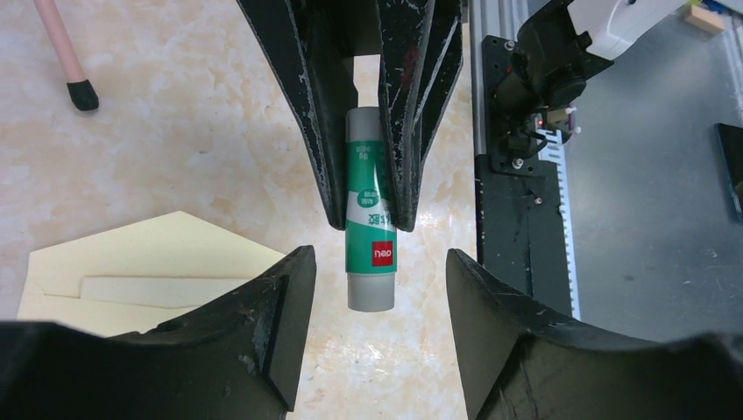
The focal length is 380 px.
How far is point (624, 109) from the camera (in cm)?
56.3
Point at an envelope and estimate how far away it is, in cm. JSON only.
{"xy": [122, 279], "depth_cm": 32.3}
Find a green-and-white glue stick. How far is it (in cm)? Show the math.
Location: (370, 227)
Opposite edges: (371, 107), (371, 311)
Span in pixels = 311 - 107 = 204 px
Actual span ~ 7.3 cm
Depth = focal length * actual span / span in pixels = 380 * 7.3 / 204 = 13.6 cm
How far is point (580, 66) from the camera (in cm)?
36.3
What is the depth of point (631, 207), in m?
0.515
